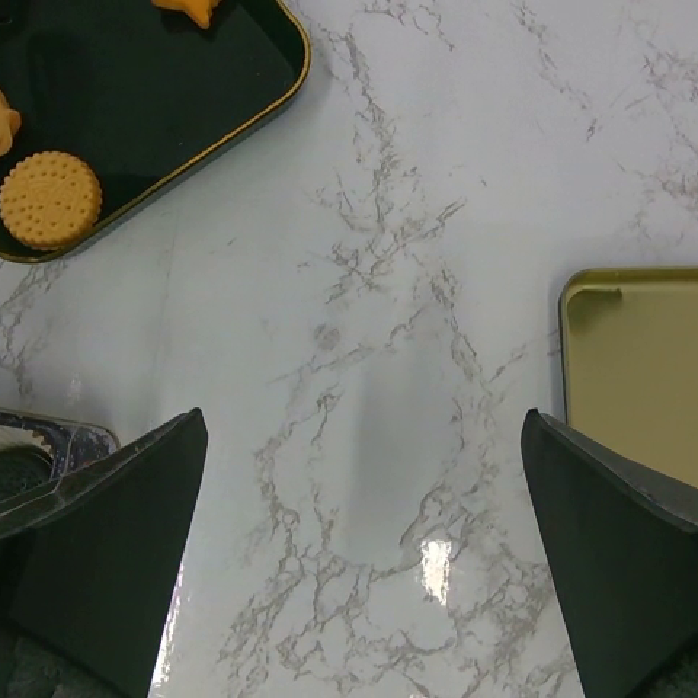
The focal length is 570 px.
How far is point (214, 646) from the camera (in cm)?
25.1
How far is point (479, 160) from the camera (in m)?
0.289
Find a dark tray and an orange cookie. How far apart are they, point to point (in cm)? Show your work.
Dark tray: pixel (117, 83), depth ≈ 29.2 cm
Orange cookie: pixel (48, 195), depth ≈ 26.9 cm
Difference across the image ≈ 6.8 cm
Depth difference = 29.2 - 26.9 = 2.3 cm
Total distance = √(difference across the image² + depth difference²) = √(6.8² + 2.3²) = 7.2 cm
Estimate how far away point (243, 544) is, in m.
0.258
